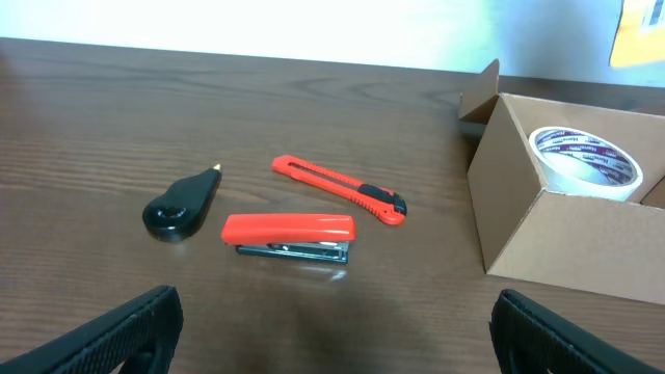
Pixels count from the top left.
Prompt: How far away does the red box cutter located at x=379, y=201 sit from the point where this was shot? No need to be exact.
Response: Maybe 319 mm.

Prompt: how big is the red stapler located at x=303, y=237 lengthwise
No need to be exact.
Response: Looks like 100 mm.

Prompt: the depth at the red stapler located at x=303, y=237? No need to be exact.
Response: I'd say 255 mm.

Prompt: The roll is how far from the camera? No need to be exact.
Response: About 284 mm from the camera.

